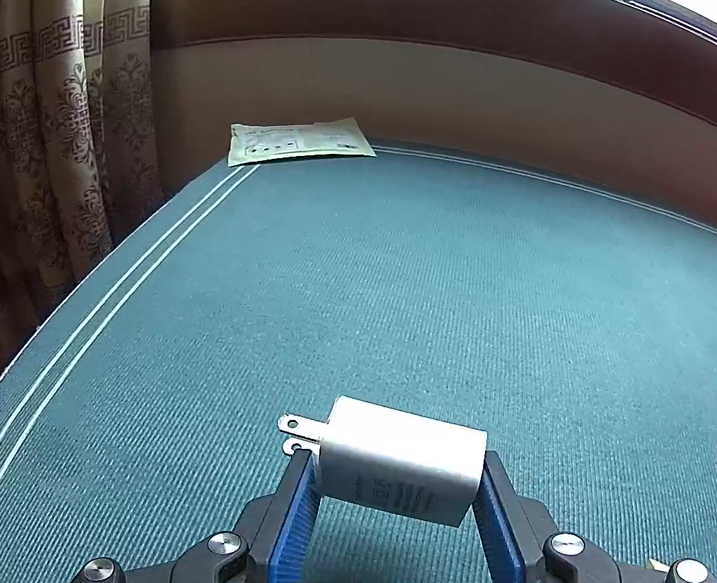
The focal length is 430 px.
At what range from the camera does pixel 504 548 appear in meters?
0.073

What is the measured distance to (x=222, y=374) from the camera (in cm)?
19.0

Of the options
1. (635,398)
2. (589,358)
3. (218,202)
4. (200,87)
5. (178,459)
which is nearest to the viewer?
(178,459)

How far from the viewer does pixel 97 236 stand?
21.07 inches

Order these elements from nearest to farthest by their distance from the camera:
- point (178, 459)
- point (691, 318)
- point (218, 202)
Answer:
point (178, 459)
point (691, 318)
point (218, 202)

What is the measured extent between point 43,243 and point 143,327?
491mm

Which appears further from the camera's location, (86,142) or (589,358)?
(86,142)

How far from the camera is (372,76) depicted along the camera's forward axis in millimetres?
486

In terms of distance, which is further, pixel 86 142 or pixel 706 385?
pixel 86 142

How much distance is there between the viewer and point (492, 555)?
81mm

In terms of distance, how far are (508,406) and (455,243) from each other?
0.140 metres

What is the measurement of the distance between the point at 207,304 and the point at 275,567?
0.181 metres

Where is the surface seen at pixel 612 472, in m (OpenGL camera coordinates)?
(0.109, -0.076, -0.152)

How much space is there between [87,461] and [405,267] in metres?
0.205

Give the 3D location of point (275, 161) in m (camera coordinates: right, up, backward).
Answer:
(-0.081, 0.127, -0.404)

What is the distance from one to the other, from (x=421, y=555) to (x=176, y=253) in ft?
0.767

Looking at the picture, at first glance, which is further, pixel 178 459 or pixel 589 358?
pixel 589 358

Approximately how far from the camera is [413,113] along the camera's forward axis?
498 millimetres

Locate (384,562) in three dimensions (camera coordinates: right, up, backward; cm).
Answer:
(0.7, -9.0, -12.4)

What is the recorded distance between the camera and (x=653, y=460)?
6.08 inches

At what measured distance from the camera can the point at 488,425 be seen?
17.3 centimetres

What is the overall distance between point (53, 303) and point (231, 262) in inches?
20.79

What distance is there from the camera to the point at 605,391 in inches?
7.47
